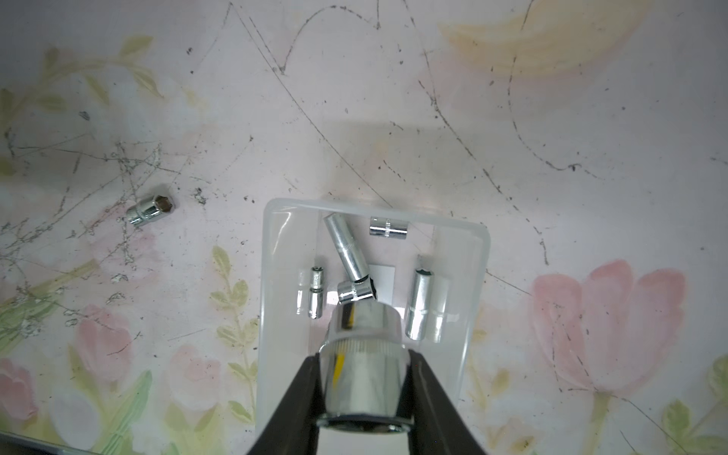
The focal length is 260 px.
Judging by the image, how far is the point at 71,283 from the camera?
234mm

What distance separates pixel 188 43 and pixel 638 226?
0.34 metres

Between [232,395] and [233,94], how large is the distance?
24.4 cm

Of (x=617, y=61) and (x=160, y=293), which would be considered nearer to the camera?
(x=617, y=61)

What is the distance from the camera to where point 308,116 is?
0.613ft

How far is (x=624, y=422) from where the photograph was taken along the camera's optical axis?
0.20 metres

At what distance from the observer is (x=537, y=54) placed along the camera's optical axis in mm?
165

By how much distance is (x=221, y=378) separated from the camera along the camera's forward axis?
23.5 cm

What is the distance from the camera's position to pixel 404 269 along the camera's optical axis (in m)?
0.20

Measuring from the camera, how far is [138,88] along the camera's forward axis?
0.20m

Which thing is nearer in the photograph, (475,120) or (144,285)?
(475,120)

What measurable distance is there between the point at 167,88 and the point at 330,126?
129 mm

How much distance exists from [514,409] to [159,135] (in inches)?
13.87

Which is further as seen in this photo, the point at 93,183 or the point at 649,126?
the point at 93,183

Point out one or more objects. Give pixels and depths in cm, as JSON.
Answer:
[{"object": "stubby socket", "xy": [355, 291], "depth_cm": 20.0}, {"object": "long socket", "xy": [345, 253], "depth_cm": 19.1}, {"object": "large socket", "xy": [363, 378], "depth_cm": 7.2}, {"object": "short socket", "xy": [387, 228], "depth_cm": 18.6}, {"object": "slim socket", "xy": [315, 292], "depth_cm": 19.9}]

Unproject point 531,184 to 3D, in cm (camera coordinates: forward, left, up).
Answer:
(17.9, -12.0, 2.5)

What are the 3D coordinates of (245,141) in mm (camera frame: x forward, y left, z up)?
(195, 88, 58)

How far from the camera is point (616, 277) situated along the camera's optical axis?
7.22 inches
